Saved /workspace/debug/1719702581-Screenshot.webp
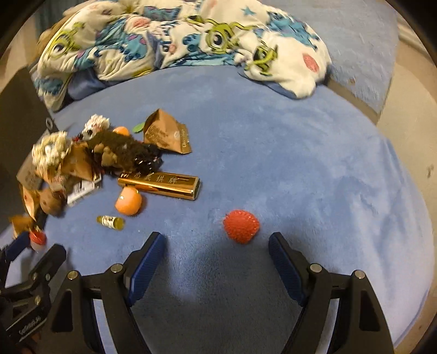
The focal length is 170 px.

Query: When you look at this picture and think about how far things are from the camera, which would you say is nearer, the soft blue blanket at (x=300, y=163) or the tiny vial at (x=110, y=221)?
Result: the tiny vial
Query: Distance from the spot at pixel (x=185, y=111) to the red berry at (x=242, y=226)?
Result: 19.5 cm
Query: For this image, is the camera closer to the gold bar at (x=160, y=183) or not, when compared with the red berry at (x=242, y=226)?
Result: no
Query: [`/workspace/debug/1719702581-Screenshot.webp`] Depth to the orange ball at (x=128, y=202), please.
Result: 12.0 cm
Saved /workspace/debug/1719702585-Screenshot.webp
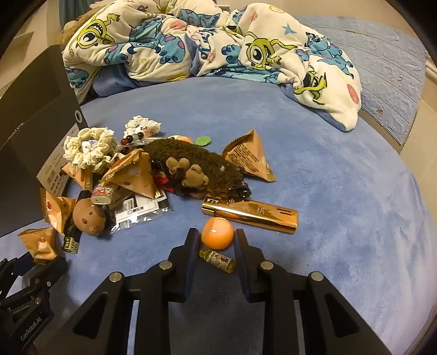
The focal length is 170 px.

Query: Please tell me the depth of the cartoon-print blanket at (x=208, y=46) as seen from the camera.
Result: 44.2 cm
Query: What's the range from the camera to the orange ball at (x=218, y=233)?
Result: 11.4 cm
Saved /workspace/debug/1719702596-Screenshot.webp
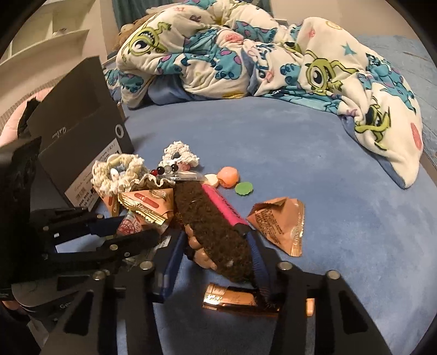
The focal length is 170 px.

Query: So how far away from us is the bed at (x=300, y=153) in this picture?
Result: 22.3 cm
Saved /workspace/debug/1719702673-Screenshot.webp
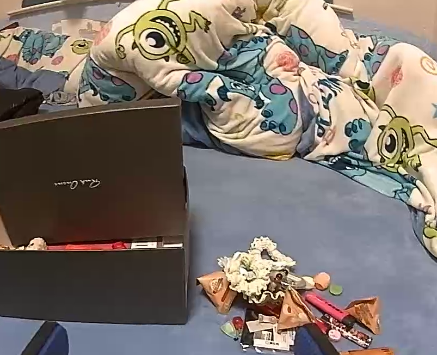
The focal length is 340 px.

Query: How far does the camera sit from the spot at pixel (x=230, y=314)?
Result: 40.9 cm
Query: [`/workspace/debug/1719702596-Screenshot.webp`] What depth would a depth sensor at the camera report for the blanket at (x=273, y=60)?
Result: 42.2 cm
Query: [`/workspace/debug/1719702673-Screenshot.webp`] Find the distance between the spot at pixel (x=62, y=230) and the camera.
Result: 48.8 cm
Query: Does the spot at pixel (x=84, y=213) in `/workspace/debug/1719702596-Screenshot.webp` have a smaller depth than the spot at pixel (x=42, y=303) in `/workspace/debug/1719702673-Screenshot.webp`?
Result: yes
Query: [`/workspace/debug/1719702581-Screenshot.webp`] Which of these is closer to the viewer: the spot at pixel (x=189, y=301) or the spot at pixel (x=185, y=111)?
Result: the spot at pixel (x=189, y=301)
